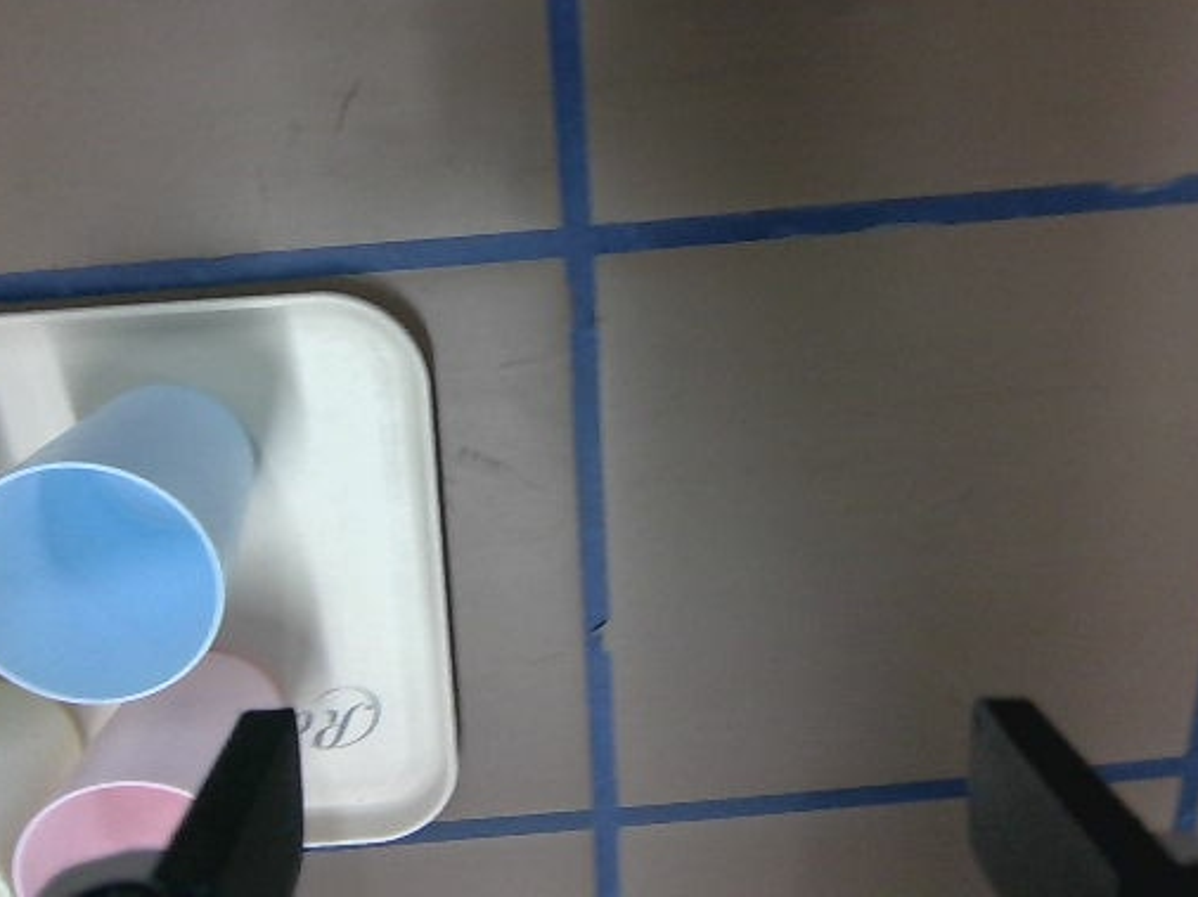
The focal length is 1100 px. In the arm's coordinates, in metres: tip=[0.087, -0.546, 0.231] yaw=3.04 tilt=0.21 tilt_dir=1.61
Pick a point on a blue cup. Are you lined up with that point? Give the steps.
Blue cup: pixel (100, 564)
Spot straight below the gripper: (559, 290)
Offset right in the picture ~ -0.154 m
Offset up in the picture ~ -0.078 m
Picture right, in the arm's axes = (cos(yaw), sin(yaw)) = (cos(3.04), sin(3.04)) = (-0.995, 0.101)
Picture up, in the arm's axes = (-sin(yaw), cos(yaw)) = (-0.101, -0.995)
Move = offset right * picture right + offset up * picture up = -0.154 * (-0.995, 0.101) + (-0.078) * (-0.101, -0.995) = (0.161, 0.062) m
Goal = tip + move = (0.087, -0.546) + (0.161, 0.062) = (0.248, -0.484) m
Length of the move = sqrt(0.161**2 + 0.062**2) = 0.173 m
Lined up (within 0.02 m)? 0.173 >= 0.02, so no
